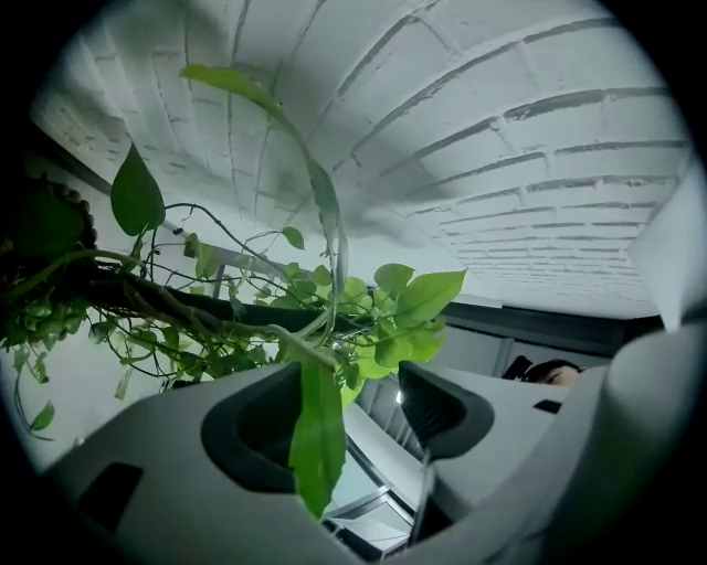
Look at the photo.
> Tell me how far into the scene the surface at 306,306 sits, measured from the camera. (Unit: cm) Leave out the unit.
51.8
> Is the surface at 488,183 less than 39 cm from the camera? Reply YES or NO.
YES
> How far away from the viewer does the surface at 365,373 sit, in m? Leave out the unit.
0.422
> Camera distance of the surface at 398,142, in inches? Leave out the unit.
7.3
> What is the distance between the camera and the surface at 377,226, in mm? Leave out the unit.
477
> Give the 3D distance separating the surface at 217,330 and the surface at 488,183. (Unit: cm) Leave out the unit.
60.1
